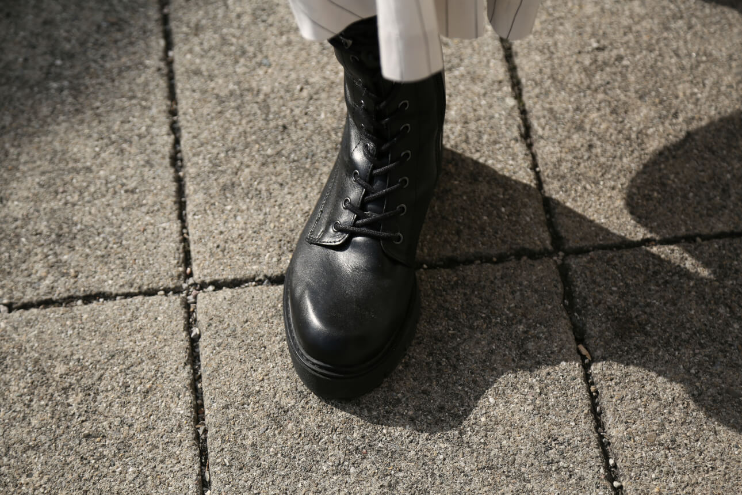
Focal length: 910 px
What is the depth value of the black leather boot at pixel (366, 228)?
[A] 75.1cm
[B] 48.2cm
A
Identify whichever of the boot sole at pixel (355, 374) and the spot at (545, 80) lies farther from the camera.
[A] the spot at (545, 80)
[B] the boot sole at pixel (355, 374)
A
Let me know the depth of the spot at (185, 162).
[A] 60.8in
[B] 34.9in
B
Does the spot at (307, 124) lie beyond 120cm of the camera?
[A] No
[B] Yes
A
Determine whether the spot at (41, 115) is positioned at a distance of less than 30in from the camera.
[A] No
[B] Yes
A
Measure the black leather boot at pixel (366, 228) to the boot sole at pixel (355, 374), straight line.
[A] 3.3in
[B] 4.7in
B
